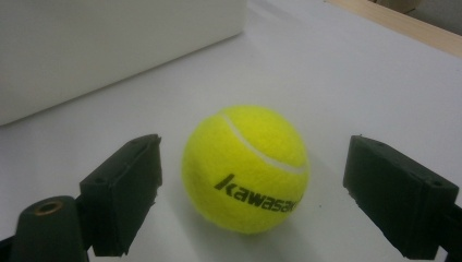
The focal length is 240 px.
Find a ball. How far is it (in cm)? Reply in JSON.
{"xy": [246, 166], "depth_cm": 9.9}
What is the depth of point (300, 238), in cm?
13.8
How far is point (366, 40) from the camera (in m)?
0.262
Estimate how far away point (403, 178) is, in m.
0.068
